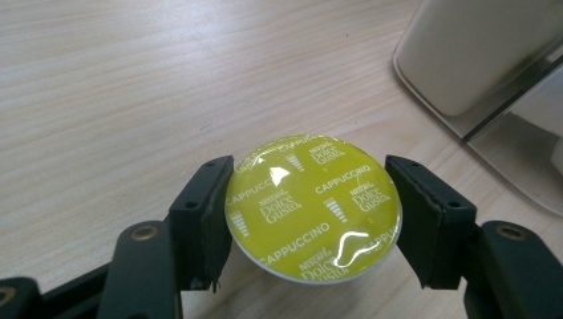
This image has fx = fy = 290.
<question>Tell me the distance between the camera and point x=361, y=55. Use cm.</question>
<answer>Around 20.0 centimeters</answer>
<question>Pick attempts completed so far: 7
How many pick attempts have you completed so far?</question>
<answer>7 pick attempts</answer>
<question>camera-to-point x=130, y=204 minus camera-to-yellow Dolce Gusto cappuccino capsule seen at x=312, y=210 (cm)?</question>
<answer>Around 4.7 centimeters</answer>
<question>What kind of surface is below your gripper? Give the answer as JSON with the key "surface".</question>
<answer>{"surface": "light wood-grain surface"}</answer>
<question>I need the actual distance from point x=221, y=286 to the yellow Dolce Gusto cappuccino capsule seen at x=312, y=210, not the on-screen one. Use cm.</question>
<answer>Around 6.0 centimeters</answer>
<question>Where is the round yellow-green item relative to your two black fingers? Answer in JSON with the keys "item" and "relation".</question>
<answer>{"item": "round yellow-green item", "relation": "between the two black fingers"}</answer>
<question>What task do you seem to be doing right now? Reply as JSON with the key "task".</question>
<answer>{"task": "gripping a cappuccino capsule"}</answer>
